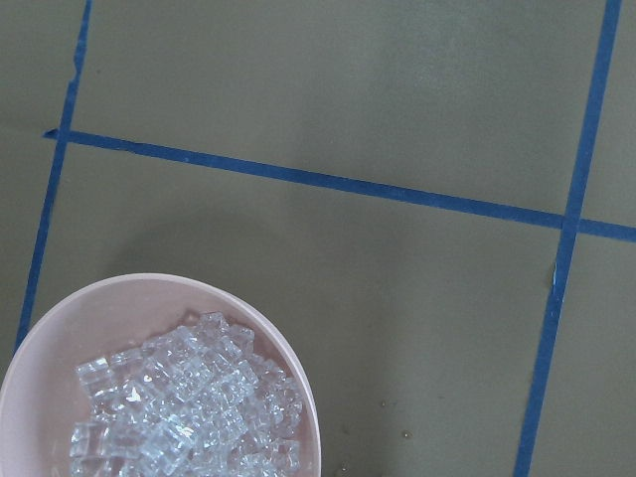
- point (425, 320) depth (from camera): 13.2 inches
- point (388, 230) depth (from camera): 13.5 inches
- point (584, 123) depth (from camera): 12.7 inches
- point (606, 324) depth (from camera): 12.5 inches
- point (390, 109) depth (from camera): 13.6 inches
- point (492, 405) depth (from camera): 12.8 inches
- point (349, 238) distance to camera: 13.6 inches
